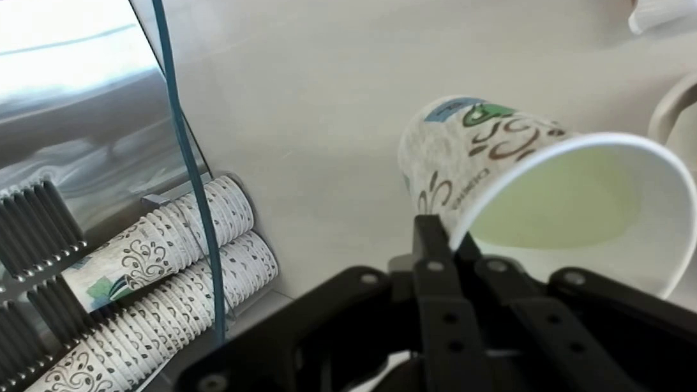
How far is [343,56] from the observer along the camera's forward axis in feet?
1.30

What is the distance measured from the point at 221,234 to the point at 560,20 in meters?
0.52

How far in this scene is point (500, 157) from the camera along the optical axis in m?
0.15

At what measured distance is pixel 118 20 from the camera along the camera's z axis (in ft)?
2.04

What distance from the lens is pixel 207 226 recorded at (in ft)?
1.32

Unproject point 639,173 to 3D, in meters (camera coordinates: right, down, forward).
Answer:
(0.104, -0.008, 0.166)

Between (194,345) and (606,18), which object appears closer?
(606,18)

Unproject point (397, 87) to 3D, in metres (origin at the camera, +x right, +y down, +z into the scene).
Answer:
(0.039, -0.085, 0.369)

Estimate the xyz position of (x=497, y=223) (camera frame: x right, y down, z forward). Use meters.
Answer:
(0.068, 0.013, 0.213)

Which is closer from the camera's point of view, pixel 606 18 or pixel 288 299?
pixel 606 18

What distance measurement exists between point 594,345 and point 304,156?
442 mm

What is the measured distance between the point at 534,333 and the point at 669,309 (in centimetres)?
4.0

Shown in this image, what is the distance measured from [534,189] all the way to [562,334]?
4.77 inches

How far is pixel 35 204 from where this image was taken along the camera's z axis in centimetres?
58.0

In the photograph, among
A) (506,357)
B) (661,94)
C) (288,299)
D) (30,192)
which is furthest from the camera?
(288,299)

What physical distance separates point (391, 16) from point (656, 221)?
0.767 feet

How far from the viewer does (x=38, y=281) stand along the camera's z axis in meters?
0.59

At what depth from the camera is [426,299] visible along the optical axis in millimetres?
103

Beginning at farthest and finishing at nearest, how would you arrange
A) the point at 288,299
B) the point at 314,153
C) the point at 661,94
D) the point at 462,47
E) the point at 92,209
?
1. the point at 288,299
2. the point at 92,209
3. the point at 314,153
4. the point at 462,47
5. the point at 661,94

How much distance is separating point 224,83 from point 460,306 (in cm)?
52.0

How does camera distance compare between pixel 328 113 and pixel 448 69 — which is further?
pixel 328 113

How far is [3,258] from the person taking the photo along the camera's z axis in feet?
1.84

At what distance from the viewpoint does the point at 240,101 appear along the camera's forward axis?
558 mm
